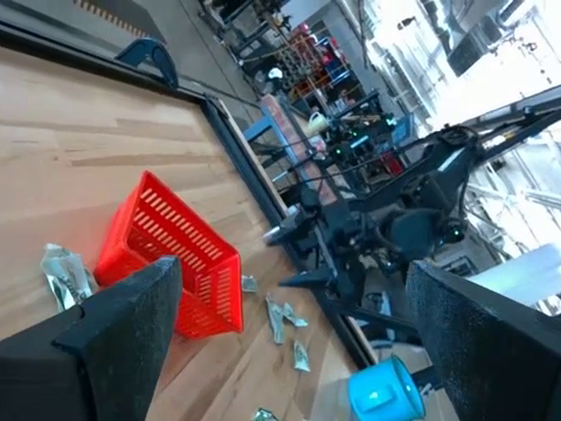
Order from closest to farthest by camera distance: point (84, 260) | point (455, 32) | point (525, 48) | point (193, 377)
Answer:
1. point (84, 260)
2. point (193, 377)
3. point (525, 48)
4. point (455, 32)

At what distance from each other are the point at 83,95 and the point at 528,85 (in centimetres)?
393.2

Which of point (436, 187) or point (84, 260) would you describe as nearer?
point (84, 260)

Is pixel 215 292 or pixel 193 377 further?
pixel 215 292

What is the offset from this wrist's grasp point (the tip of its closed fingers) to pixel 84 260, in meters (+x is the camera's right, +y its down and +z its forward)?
(-0.172, 0.022, 0.204)

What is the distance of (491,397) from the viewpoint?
3.09 inches

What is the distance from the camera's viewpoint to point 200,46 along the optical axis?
3.680 m

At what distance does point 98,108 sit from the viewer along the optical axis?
17.81 inches

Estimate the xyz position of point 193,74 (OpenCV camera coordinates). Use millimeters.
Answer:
(-706, -1101, 3040)

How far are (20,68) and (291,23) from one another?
4.117 m

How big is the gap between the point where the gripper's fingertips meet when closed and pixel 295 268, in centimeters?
66.7

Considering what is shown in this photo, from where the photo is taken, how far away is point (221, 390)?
1.248ft

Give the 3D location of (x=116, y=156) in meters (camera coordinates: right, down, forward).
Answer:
(-0.191, -0.063, 0.433)

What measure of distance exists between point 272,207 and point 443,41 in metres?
3.928

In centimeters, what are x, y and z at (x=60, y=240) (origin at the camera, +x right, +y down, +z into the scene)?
(-18.2, 2.5, 30.3)

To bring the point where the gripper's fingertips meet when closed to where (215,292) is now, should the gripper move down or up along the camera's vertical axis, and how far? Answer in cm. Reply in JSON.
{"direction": "down", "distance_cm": 7.1}

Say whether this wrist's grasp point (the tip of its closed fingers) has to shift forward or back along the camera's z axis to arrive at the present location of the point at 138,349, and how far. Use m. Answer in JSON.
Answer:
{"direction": "back", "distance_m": 0.028}

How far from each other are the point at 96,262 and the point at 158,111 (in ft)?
1.131

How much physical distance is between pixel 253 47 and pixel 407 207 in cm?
402.2

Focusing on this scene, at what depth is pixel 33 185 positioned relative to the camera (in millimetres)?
307

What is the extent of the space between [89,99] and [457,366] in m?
0.476

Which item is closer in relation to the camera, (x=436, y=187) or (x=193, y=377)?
(x=193, y=377)

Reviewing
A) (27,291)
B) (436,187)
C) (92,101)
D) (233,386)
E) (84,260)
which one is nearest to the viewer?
(27,291)

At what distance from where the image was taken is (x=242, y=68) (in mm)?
4141

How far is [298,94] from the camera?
13.320 feet

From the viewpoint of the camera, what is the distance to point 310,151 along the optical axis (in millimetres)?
1823

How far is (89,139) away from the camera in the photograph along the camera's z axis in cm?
40.5
